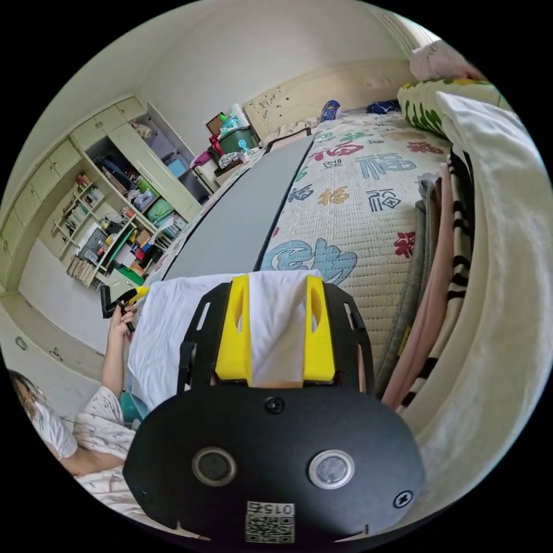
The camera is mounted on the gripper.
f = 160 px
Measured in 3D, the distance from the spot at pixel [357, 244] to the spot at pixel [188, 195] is 3.794 m.
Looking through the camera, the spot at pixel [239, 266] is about 0.430 m away.
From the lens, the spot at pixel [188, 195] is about 2.963 m away.
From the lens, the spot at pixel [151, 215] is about 2.474 m away.
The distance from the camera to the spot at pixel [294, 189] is 0.549 m.
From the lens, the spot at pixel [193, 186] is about 3.097 m away.
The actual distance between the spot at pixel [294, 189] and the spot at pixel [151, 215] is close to 3.277 m.
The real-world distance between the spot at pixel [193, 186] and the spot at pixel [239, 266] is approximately 3.828 m.
